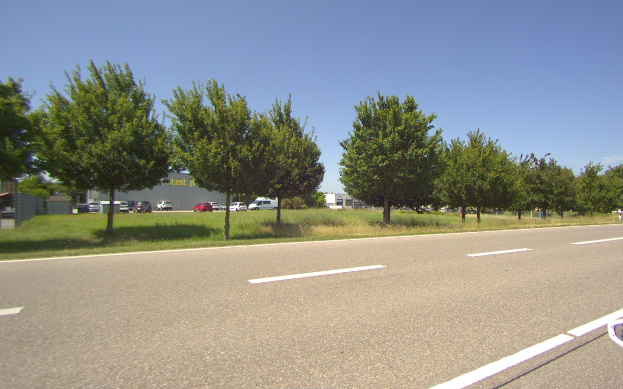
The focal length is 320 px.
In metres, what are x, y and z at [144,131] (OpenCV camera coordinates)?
(-8.49, -3.16, 16.04)

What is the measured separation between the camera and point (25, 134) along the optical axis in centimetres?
1085

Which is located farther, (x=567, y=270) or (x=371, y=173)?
(x=371, y=173)

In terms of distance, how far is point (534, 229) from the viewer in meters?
15.2

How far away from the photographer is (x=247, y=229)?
20.1m

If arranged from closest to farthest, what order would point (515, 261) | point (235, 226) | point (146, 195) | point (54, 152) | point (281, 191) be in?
point (515, 261), point (54, 152), point (235, 226), point (281, 191), point (146, 195)

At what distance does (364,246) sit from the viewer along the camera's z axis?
935 cm

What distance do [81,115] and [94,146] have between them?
67.6 inches

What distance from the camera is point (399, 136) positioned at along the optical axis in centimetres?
1850

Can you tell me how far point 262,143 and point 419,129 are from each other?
29.8ft

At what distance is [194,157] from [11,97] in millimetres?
7170

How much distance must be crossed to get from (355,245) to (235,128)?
753cm

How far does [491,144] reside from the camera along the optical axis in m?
24.8

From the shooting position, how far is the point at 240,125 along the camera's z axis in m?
13.7

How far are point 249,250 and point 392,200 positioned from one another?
17.4 meters

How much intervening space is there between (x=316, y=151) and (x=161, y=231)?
34.0 ft

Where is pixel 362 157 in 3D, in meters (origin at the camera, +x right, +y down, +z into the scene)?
(3.07, -2.40, 20.22)

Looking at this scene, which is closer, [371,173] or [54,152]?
[54,152]

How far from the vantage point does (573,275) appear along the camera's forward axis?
6.29 m

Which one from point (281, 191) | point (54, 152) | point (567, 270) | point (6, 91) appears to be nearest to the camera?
point (567, 270)

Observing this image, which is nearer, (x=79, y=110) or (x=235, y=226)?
(x=79, y=110)

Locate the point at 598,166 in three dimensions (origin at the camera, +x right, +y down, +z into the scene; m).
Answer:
(31.18, -3.21, 34.99)

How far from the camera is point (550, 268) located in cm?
697
